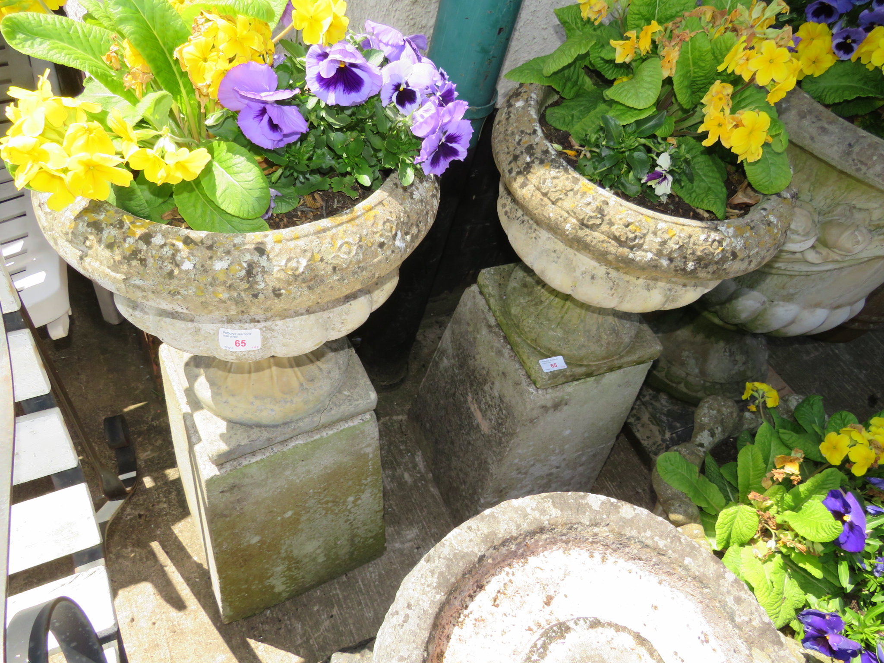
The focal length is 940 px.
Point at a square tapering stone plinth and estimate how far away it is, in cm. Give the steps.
Location: (279, 499)
Endpoints: (173, 437), (380, 554)
Apparent size = √((380 - 173)² + (554 - 437)²) = 238 px
Real size ≈ 36.6 cm
Distance = focal length · real size / apparent size = 940 · 36.6 / 238 = 144.6 cm
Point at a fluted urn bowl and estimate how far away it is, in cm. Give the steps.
Location: (248, 269)
Endpoints: (68, 263), (404, 259)
Apparent size = √((404 - 68)² + (263 - 259)²) = 336 px
Real size ≈ 35.9 cm
Distance = focal length · real size / apparent size = 940 · 35.9 / 336 = 100.4 cm
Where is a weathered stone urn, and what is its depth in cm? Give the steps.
Location: (263, 377)
Endpoints: (232, 235), (309, 585)
Apparent size = √((309 - 232)² + (585 - 235)²) = 358 px
Real size ≈ 50.1 cm
Distance = focal length · real size / apparent size = 940 · 50.1 / 358 = 131.5 cm
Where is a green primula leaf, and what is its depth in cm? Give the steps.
Location: (210, 212)
Endpoints: (174, 195), (268, 229)
Apparent size = √((268 - 174)² + (229 - 195)²) = 100 px
Real size ≈ 10.9 cm
Distance = focal length · real size / apparent size = 940 · 10.9 / 100 = 102.5 cm
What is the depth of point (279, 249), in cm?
98.7
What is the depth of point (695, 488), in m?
1.45
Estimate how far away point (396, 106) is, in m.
1.06
